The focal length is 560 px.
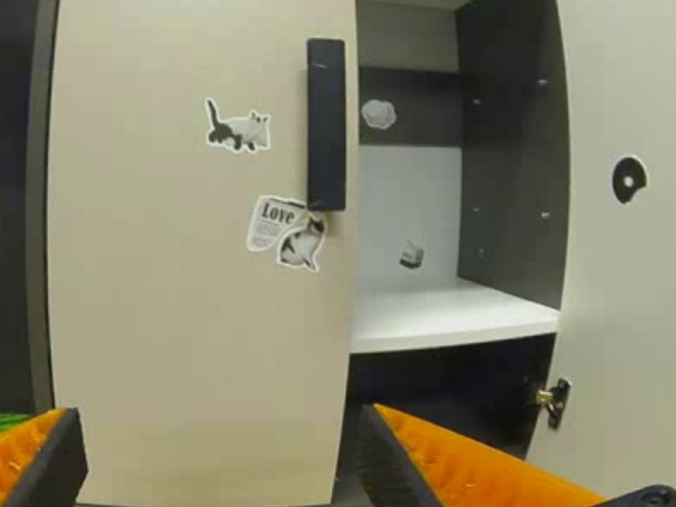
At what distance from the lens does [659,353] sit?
0.388 metres

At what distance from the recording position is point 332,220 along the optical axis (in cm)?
43.0

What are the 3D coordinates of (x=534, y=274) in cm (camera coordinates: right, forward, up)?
(22.7, 60.2, -3.4)

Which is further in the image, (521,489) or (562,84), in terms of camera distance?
(562,84)

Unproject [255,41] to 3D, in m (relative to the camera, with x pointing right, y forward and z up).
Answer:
(-0.059, 0.388, 0.184)

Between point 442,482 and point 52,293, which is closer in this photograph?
point 442,482

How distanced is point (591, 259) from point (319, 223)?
0.267 meters

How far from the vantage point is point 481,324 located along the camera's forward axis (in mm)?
527

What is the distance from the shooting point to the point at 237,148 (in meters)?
0.399

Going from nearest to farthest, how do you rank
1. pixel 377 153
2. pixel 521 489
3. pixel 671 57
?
pixel 521 489
pixel 671 57
pixel 377 153

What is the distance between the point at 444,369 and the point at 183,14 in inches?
26.04

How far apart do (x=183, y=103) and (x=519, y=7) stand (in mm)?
425

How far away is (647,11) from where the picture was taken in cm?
35.6

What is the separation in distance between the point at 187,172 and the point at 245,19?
0.144 metres

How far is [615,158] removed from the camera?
1.437ft

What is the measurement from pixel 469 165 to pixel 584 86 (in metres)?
0.288

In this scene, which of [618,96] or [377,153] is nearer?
[618,96]

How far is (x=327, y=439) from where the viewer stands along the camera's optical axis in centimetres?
47.7

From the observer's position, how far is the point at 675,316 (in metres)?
0.374

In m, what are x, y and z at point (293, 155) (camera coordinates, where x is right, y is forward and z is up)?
(-0.033, 0.412, 0.085)

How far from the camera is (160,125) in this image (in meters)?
0.380

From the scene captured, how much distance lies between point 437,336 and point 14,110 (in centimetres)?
70.8

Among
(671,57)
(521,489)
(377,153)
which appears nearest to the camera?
(521,489)
